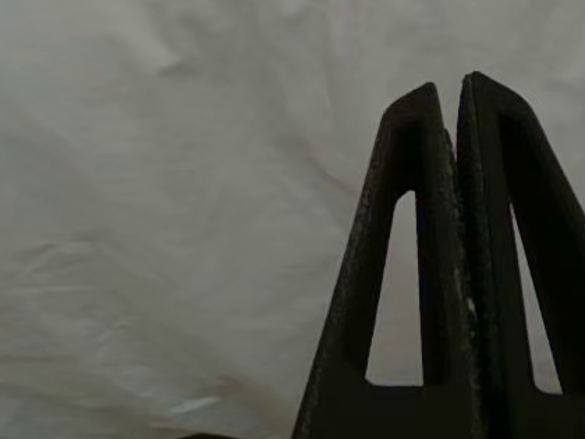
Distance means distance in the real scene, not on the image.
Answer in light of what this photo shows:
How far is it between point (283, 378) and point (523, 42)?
9.60 inches

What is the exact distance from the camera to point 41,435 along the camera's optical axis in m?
0.62

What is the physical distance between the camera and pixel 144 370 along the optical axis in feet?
1.83

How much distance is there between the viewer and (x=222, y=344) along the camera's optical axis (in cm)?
54.0

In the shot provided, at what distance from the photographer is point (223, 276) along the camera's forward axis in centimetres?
51.8

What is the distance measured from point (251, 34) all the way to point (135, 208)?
11.4 centimetres

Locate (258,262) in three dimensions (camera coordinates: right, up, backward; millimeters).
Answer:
(-18, -23, -515)

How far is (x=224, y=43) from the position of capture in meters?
0.47

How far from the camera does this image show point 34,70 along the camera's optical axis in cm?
47.7

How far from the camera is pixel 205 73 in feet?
1.56

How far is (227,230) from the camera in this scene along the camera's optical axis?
50.6cm

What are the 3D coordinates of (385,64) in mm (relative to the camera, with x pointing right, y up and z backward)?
(49, 80, -463)

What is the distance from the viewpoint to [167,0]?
467 millimetres

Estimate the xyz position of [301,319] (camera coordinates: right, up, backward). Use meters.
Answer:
(0.007, -0.057, -0.531)
